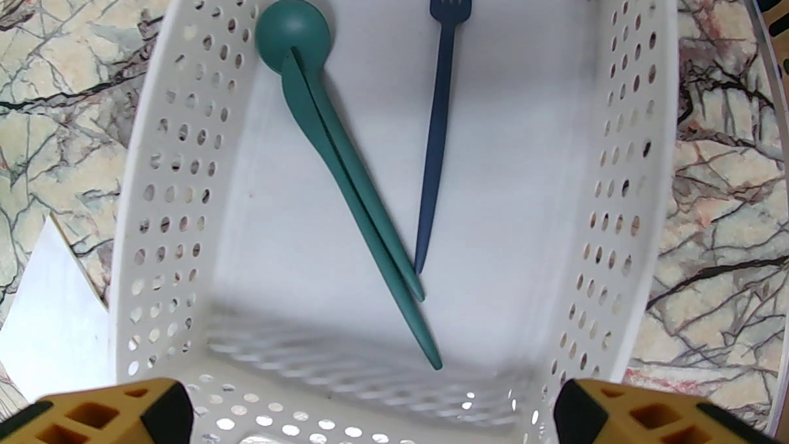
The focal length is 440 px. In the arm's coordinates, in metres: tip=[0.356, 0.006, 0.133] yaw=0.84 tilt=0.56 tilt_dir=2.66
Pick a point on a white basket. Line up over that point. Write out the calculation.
White basket: at (627, 85)
Going straight down, the gripper lands at: (422, 275)
Gap right in the image: about 0.098 m
Gap up in the image: about 0.088 m
Image right, in the arm's axes = (cos(yaw), sin(yaw)) = (cos(0.84), sin(0.84)) = (0.667, 0.745)
Image up, in the arm's axes = (-sin(yaw), cos(yaw)) = (-0.745, 0.667)
Move = gap right * image right + gap up * image up = 0.098 * (0.667, 0.745) + 0.088 * (-0.745, 0.667) = (0.000, 0.132) m
Target = tip + move = (0.356, 0.006) + (0.000, 0.132) = (0.356, 0.138) m
Length of the move = sqrt(0.000^2 + 0.132^2) = 0.132 m
Lined up to begin with (within 0.02 m)? 0.132 >= 0.02, so no
